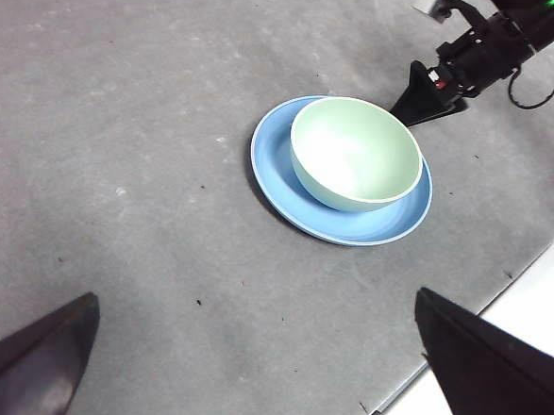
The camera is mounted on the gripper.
**In this picture, the blue plate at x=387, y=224 is left of the gripper or right?**
right

**If the gripper moves 0.9 meters in the direction it points, is it still short of the green bowl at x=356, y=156, or not?**
no

**In this picture, how far from the camera is the blue plate?**
approx. 0.444 meters

**Estimate the left/right move needed to align the gripper with the green bowl.**
0.110 meters to the right

